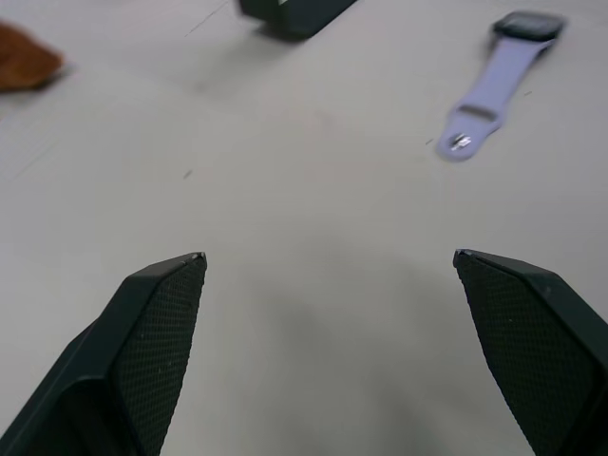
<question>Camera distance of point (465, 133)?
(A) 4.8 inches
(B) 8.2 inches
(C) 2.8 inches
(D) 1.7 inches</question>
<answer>B</answer>
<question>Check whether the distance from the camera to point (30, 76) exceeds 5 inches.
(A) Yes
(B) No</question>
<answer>A</answer>
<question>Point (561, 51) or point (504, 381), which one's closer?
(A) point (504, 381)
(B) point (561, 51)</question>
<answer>A</answer>
